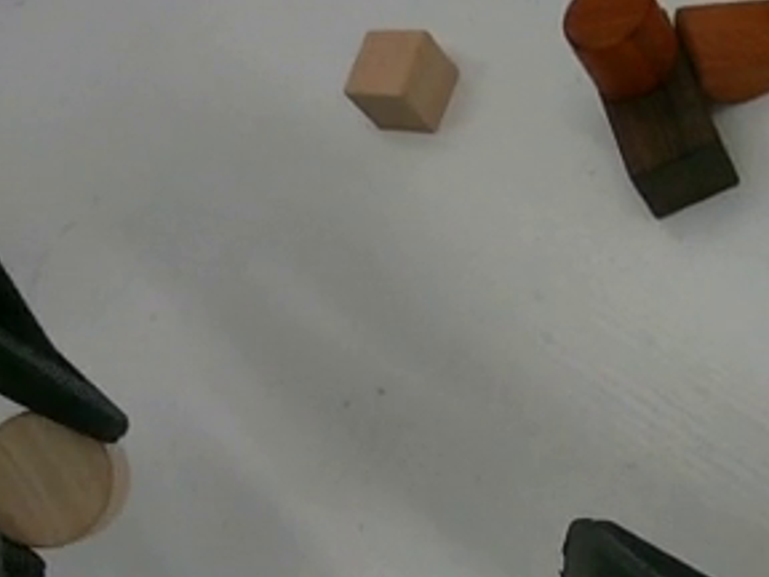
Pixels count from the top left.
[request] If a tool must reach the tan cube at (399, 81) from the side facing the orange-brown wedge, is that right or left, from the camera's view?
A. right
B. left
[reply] A.
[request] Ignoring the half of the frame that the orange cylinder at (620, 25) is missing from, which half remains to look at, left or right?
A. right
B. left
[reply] A.
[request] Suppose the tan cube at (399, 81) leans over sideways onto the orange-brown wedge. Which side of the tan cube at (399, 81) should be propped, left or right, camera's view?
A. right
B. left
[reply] A.
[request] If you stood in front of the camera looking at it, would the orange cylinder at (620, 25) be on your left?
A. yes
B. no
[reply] A.
